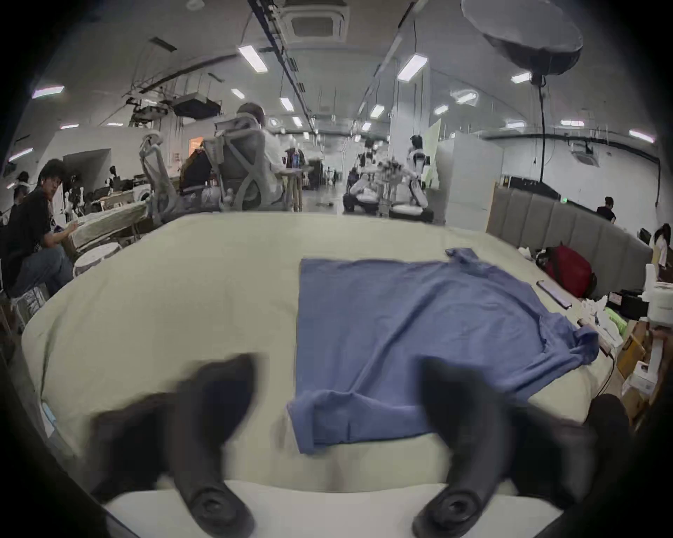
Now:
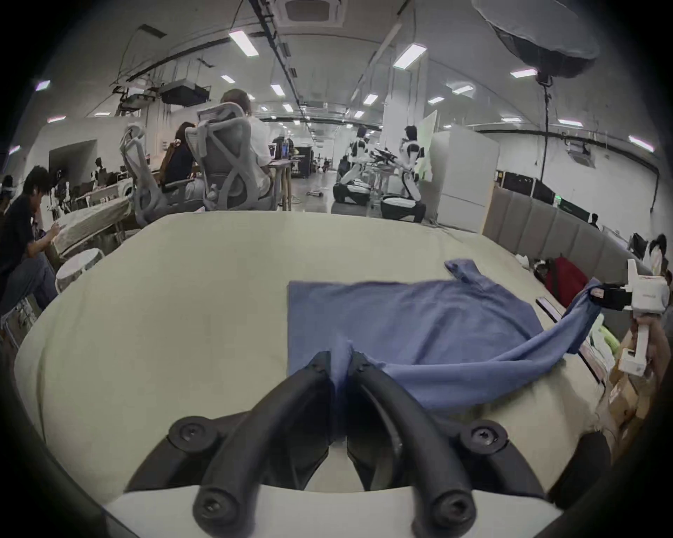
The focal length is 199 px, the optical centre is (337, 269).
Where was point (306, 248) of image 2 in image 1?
[316, 238]
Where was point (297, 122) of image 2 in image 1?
[306, 135]
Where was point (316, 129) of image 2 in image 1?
[325, 142]
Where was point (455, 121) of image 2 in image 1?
[461, 129]
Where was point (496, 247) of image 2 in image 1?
[499, 241]
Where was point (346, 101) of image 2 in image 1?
[353, 114]
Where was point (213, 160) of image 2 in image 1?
[229, 167]
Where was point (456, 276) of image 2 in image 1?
[455, 259]
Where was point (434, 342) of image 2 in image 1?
[431, 303]
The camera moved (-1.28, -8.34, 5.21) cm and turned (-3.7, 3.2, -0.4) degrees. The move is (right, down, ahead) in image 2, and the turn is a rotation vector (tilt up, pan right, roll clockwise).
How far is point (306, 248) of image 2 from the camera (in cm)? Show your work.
Match in image 1: (316, 238)
Lens distortion: small
Corrected for the turn = (316, 238) rotated by (3.7, -3.2, 0.4) degrees = (305, 224)
Disparity in y = 224 - 248 = -24 px
Pixels from centre = 224 - 269 = -45 px
Depth = (focal length × move down - pixels from centre × move ahead) / disparity = (199 × (-8.34) - (-45) × 5.21) / (-24) = (-1659.66 - (-234.45)) / (-24) = -1425.21 / (-24) = 59.4 cm
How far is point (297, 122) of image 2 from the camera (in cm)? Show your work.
Match in image 1: (306, 135)
Lens distortion: too large to triangulate
Depth by eye ≈ 592.7 cm
